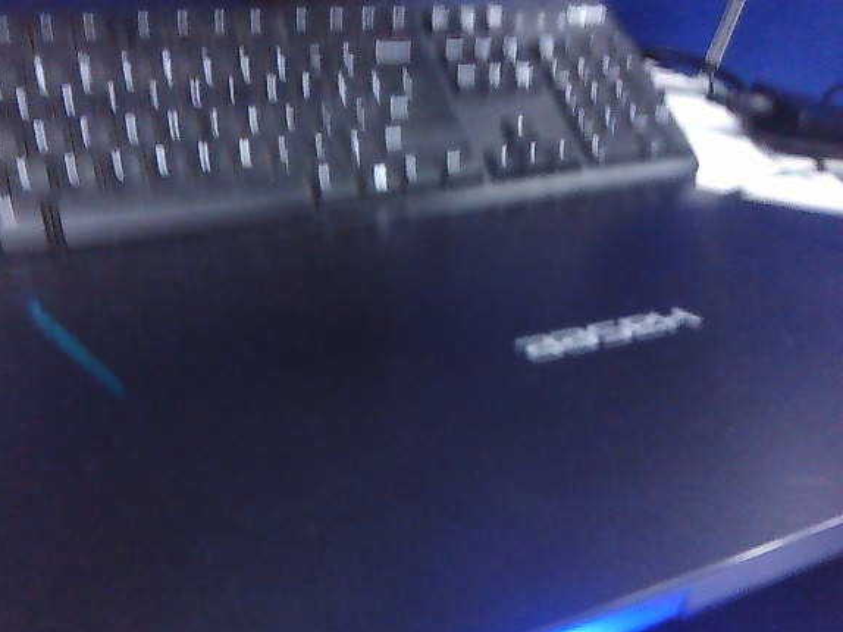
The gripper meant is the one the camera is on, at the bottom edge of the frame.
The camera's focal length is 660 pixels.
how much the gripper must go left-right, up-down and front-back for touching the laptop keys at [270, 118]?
left: 5.1 centimeters, up: 2.1 centimeters, forward: 28.3 centimeters
